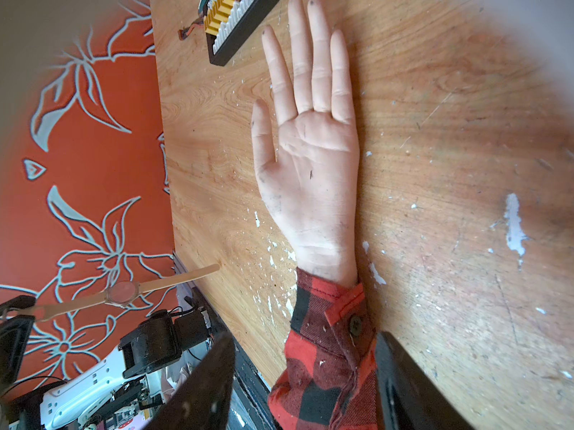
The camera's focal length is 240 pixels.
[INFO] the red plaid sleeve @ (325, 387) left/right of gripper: Right.
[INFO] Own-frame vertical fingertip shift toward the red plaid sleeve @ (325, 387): Down.
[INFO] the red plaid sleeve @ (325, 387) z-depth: 173 mm.
